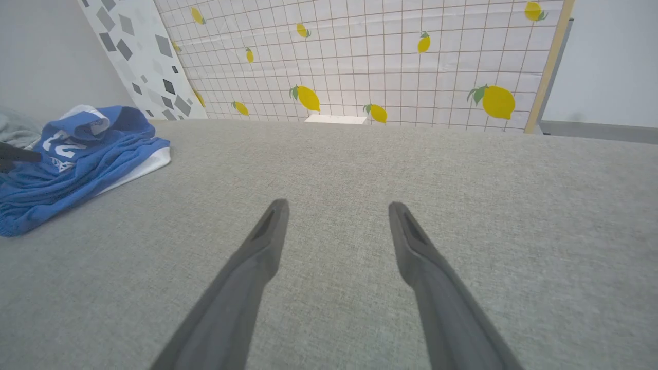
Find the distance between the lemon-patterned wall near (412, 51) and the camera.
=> 676 mm.
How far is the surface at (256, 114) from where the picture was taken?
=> 1049 mm.
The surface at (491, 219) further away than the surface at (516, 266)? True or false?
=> True.
